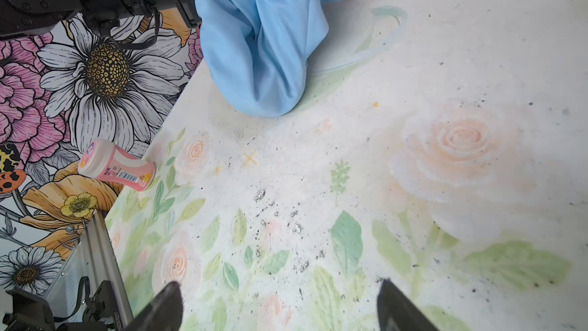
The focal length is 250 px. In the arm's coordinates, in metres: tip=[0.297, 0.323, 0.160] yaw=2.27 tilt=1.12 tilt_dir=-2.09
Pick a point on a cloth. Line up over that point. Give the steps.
Cloth: at (264, 26)
Going straight down, the gripper lands at: (386, 302)
Offset right in the image ≈ -0.065 m
Offset up in the image ≈ 0.281 m
Image right, in the arm's axes = (cos(yaw), sin(yaw)) = (cos(2.27), sin(2.27)) = (-0.644, 0.765)
Image up, in the arm's axes = (-sin(yaw), cos(yaw)) = (-0.765, -0.644)
Move = offset right × image right + offset up × image up = -0.065 × (-0.644, 0.765) + 0.281 × (-0.765, -0.644) = (-0.173, -0.231) m
New position = tip + move = (0.297, 0.323) + (-0.173, -0.231) = (0.124, 0.092) m
Distance to move = √((-0.173)² + (-0.231)²) = 0.289 m
Lined up before the move (within 0.02 m)? 0.289 ≥ 0.02, so no
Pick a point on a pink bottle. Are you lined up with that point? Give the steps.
Pink bottle: at (108, 163)
Going straight down, the gripper lands at: (386, 302)
Offset right in the image ≈ -0.389 m
Offset up in the image ≈ 0.198 m
Image right, in the arm's axes = (cos(yaw), sin(yaw)) = (cos(2.27), sin(2.27)) = (-0.644, 0.765)
Image up, in the arm's axes = (-sin(yaw), cos(yaw)) = (-0.765, -0.644)
Move = offset right × image right + offset up × image up = -0.389 × (-0.644, 0.765) + 0.198 × (-0.765, -0.644) = (0.099, -0.425) m
New position = tip + move = (0.297, 0.323) + (0.099, -0.425) = (0.396, -0.102) m
Distance to move = √(0.099² + (-0.425)²) = 0.436 m
Lined up (within 0.02 m)? 0.436 ≥ 0.02, so no
